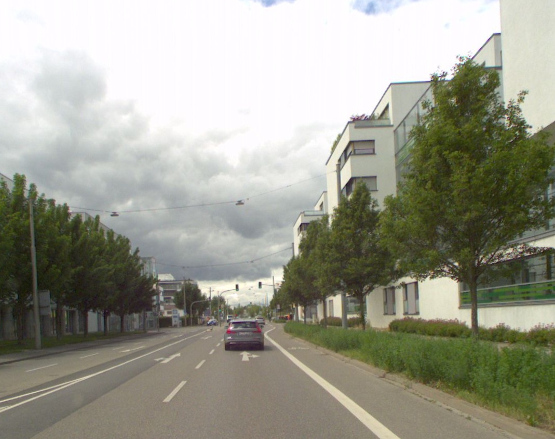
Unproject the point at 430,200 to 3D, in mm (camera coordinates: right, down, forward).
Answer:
(3208, -313, 11365)

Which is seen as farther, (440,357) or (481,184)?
(481,184)

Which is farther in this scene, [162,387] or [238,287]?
[238,287]

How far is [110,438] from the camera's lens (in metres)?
5.90

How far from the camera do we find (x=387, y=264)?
22272 mm

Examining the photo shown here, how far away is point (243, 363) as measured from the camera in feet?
49.5

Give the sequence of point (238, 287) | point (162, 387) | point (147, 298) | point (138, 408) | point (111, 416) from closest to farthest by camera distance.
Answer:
point (111, 416) < point (138, 408) < point (162, 387) < point (147, 298) < point (238, 287)

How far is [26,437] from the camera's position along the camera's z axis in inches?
237

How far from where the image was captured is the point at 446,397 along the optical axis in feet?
27.9

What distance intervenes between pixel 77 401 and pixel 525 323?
2021 cm

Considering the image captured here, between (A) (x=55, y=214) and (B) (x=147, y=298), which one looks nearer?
(A) (x=55, y=214)

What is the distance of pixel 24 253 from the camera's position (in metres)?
36.1

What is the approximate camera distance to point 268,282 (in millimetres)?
73855

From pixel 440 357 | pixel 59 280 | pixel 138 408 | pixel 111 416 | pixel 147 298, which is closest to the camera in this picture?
pixel 111 416

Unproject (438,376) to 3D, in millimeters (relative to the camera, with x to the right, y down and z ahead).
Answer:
(3168, 3087, 9922)

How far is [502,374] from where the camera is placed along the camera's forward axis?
7.68m

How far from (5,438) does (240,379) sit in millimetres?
6079

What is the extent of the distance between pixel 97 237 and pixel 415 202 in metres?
44.5

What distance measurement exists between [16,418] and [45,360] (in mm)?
15561

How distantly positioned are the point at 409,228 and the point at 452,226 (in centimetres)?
103

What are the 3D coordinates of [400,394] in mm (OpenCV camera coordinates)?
(2221, 3172, 9054)

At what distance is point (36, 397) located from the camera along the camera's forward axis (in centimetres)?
961

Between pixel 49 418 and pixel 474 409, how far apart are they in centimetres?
655
